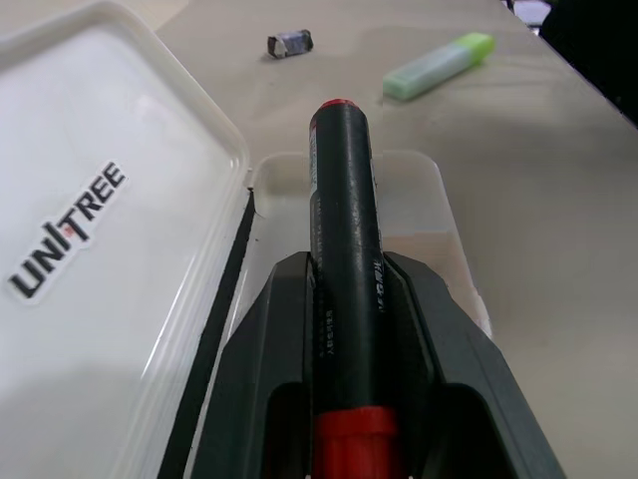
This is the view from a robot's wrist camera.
| pixel <579, 80> camera range (centimeters) | 26.0 |
| distance camera to the red marker at <343, 249> (centimeters) | 8.9 |
| pixel <346, 419> to the red marker at <343, 249> dist (centimeters) | 3.7 |
| 3D distance between pixel <24, 406> and pixel <312, 89> (centimeters) | 24.5 |
